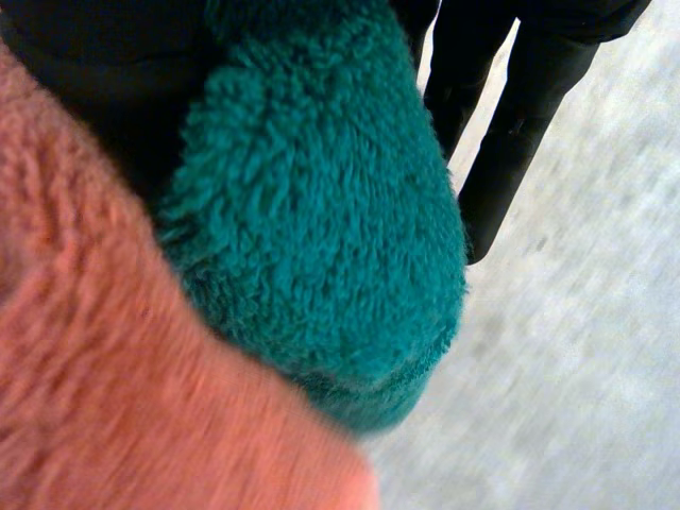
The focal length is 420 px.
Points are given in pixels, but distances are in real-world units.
> Straight-line distance, the point at column 542, row 395 to the point at column 610, row 389?
7.5 cm
> Check: the point at column 674, row 270 nearer than 61 cm to camera?
Yes
> Guess how far the point at column 529, row 453 is from the lens.
45.3 cm
> Any idea how far the point at column 473, row 294 is from the point at column 538, row 395?
13.0 cm
> How far away does the point at column 542, row 395 sit from the point where this was shot?
45.9 cm
